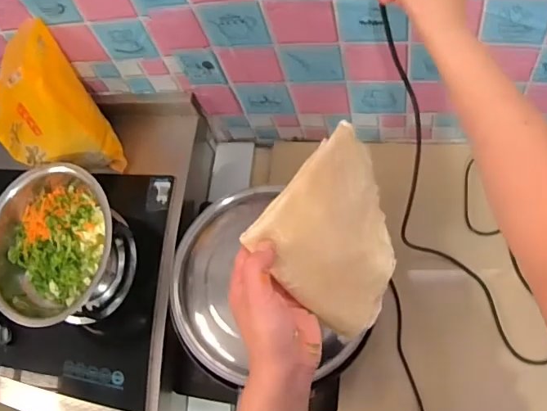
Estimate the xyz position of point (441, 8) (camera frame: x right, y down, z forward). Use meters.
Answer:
(0.139, -0.166, 0.383)

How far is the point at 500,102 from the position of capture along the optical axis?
0.35m

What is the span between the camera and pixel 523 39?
0.63 m

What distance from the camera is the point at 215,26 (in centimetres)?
70.2

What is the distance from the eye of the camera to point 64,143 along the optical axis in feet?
2.65

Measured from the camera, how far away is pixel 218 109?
0.94 meters

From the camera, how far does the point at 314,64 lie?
0.78 m

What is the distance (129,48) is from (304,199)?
50.5 cm

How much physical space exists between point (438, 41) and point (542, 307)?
230mm

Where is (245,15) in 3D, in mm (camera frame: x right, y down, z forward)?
(-46, -261, 666)

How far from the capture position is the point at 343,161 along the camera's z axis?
45.1 centimetres

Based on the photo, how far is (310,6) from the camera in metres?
0.63

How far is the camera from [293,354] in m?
0.39

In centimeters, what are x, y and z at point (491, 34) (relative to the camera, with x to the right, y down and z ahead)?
(30.6, -24.1, 63.6)
